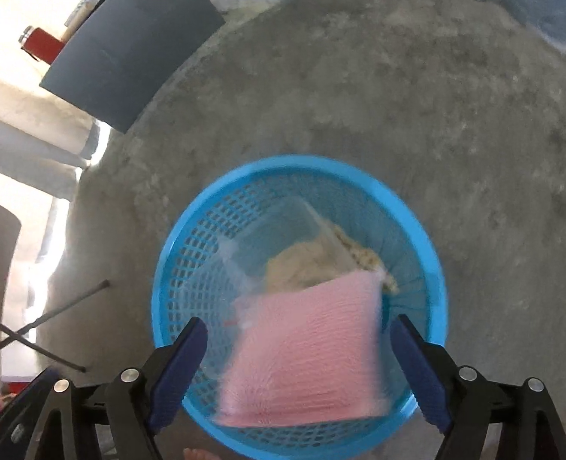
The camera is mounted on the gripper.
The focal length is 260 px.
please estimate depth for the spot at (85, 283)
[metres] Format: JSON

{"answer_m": 0.643}

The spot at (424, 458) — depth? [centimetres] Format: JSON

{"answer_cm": 24.4}

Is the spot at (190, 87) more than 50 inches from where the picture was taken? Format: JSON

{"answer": false}

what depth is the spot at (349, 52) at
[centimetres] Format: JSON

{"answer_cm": 49.0}

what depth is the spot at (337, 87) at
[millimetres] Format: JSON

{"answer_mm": 469}

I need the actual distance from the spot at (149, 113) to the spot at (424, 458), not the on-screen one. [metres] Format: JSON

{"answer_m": 1.091}

